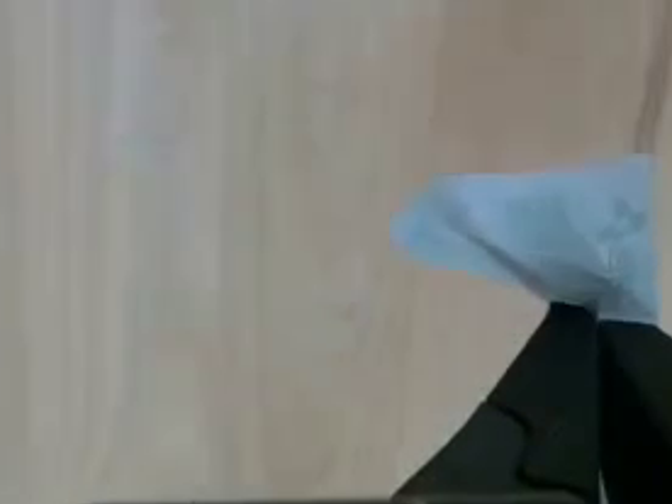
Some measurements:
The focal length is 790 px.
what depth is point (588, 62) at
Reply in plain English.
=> In camera coordinates, point (588, 62) has a depth of 16.5 cm.
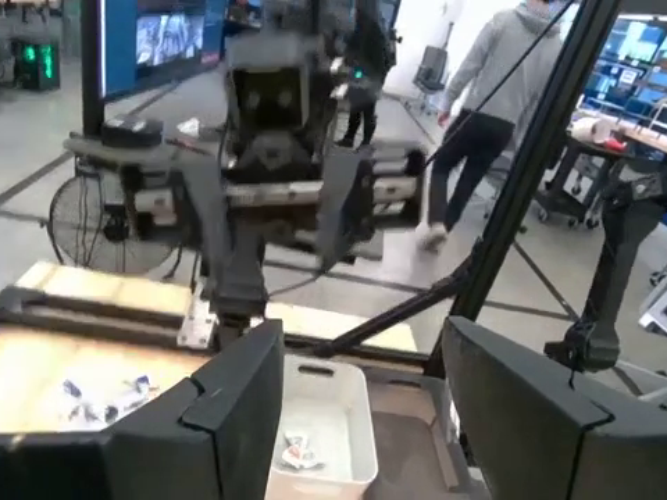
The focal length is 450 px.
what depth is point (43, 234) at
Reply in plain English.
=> In camera coordinates, point (43, 234) has a depth of 238.4 cm.
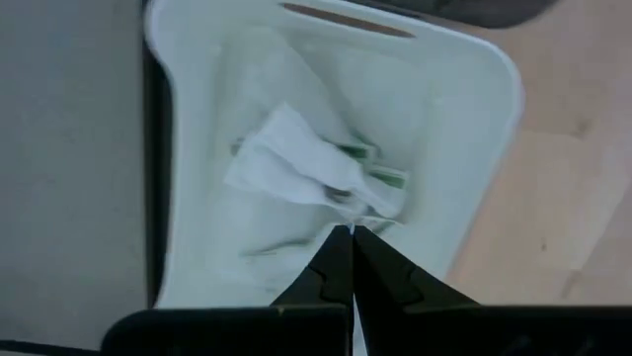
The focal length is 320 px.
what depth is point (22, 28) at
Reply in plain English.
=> In camera coordinates, point (22, 28) has a depth of 17.3 cm.
